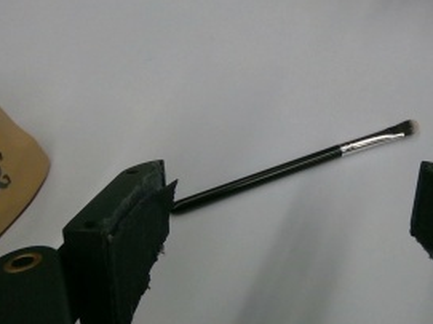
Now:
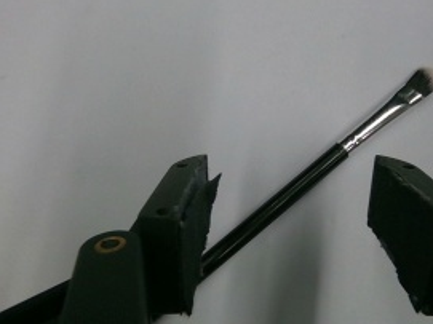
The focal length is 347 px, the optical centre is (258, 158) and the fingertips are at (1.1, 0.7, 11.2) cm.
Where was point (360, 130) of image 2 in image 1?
[357, 141]
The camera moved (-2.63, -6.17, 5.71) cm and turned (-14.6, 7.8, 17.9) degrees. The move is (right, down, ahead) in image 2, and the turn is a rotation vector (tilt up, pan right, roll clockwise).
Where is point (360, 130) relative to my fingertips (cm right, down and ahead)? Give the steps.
Match in image 1: (357, 141)
Lens distortion: small
With the camera's turn undone = (357, 141) rotated by (14.6, -7.8, -17.9) degrees = (288, 29)
Disparity in y = 29 - 130 = -101 px
Pixels from centre = 29 - 158 = -129 px
Depth = (focal length · move down - pixels from centre · move ahead) / disparity = (347 · (-6.17) - (-129) · 5.71) / (-101) = (-2140.99 - (-736.59)) / (-101) = -1404.4 / (-101) = 13.9 cm
Right of the camera = (x - centre x) · depth / focal length = (360 - 258) · 13.9 / 347 = 4.1 cm
Down from the camera = (y - centre y) · depth / focal length = (130 - 158) · 13.9 / 347 = -1.1 cm
Offset = (right, down, depth) - fingertips = (4.1, -1.1, 13.9) - (1.1, 0.7, 11.2) = (3.0, -1.8, 2.7) cm
Between the fingers? no
